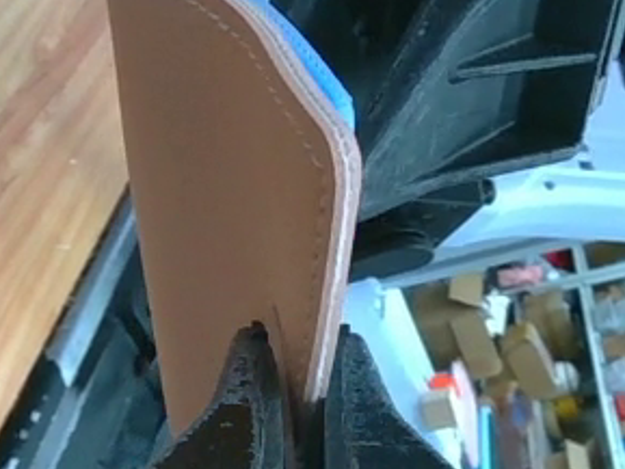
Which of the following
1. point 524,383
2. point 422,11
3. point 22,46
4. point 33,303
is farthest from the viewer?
point 524,383

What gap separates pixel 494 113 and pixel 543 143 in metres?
0.016

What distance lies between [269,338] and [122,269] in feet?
1.009

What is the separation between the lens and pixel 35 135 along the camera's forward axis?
0.387 meters

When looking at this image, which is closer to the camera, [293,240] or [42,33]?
[293,240]

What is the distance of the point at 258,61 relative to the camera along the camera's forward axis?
0.387 ft

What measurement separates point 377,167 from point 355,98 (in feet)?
0.150

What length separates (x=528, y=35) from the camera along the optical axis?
213mm

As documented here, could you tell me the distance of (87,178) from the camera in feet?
1.366

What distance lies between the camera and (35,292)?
359 mm

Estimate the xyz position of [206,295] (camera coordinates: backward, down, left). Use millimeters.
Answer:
(-146, 9, 17)

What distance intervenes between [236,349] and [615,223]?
39.3cm

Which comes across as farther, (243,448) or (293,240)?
(293,240)

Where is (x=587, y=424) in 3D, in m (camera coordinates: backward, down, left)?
(-4.670, 0.955, -1.377)

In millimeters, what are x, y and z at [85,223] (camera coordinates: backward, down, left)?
(-407, -5, 99)

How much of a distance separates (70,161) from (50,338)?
0.276ft

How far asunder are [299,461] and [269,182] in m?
0.039

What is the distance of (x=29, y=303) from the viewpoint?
354mm

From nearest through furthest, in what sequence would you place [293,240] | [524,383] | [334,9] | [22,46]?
[293,240] → [334,9] → [22,46] → [524,383]

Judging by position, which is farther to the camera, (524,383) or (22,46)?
(524,383)

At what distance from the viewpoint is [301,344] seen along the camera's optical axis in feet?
0.380

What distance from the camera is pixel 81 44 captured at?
1.448ft

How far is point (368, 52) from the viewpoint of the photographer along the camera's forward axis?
218 millimetres
